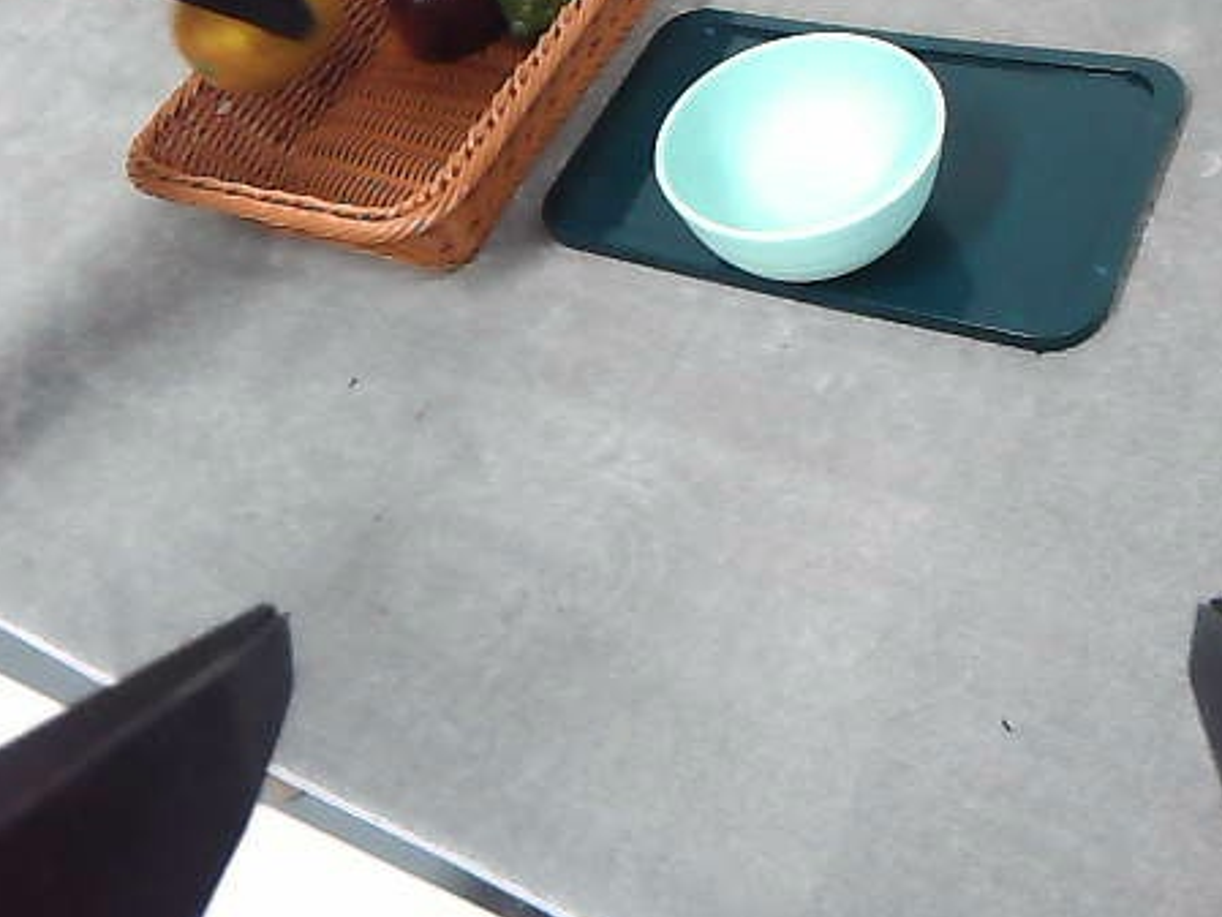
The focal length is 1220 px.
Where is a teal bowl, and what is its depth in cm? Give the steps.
Pixel: (801, 151)
Opposite edges: (654, 157), (940, 157)
Size in pixels = 940 − 654 = 286 px
True size ≈ 12.0 cm
Distance from the camera = focal length × true size / size in pixels = 1220 × 12.0 / 286 = 51.2 cm
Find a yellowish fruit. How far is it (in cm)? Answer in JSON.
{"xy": [259, 36], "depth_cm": 56.6}
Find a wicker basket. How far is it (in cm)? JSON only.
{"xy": [368, 148], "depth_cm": 63.8}
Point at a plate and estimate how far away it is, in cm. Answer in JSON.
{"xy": [1073, 189], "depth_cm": 52.2}
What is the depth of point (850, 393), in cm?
49.1
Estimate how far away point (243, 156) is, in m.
0.633
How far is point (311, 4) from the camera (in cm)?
57.2
